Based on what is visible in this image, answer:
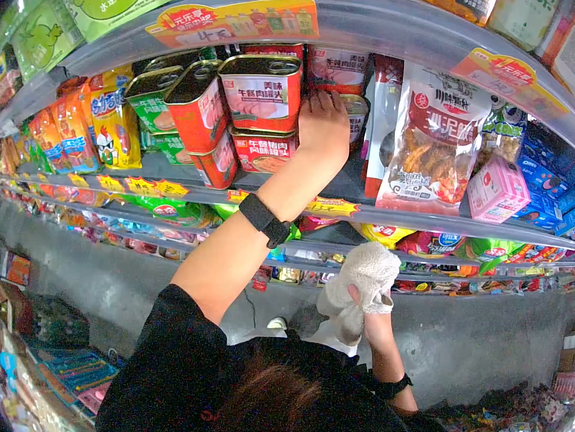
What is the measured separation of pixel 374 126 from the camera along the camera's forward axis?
31.8 centimetres

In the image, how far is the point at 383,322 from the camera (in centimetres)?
30.2

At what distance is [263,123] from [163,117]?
154 millimetres

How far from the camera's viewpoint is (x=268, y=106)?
0.876 ft

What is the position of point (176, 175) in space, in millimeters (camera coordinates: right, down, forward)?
(-206, -74, 399)

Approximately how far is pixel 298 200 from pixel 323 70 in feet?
0.699

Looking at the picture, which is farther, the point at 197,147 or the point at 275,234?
the point at 197,147

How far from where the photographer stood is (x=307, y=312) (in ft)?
3.971

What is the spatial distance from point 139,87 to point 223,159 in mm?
176

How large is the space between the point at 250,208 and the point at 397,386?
36.5cm

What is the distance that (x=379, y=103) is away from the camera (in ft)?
0.976

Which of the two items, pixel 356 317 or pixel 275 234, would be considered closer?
pixel 275 234

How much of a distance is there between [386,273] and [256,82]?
11.74 inches

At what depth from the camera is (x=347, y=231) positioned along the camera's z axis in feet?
1.912

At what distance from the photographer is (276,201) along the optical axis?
240 mm

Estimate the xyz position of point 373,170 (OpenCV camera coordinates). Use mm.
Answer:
(133, -70, 345)

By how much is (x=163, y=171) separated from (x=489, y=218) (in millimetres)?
615

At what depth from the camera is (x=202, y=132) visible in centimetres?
26.5

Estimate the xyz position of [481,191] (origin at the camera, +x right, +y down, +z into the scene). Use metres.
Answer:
(0.330, -0.042, 0.303)

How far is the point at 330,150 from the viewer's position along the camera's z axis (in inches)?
10.25
